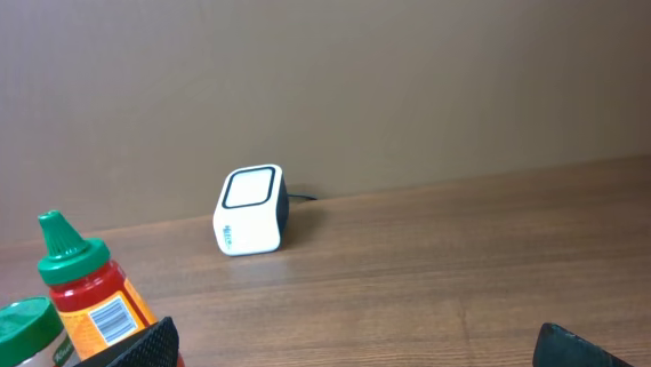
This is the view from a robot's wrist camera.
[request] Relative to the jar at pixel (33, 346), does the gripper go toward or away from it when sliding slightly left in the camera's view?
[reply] toward
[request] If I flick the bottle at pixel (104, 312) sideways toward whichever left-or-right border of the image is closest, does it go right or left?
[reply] left
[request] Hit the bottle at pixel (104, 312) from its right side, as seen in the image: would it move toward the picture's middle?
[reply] no
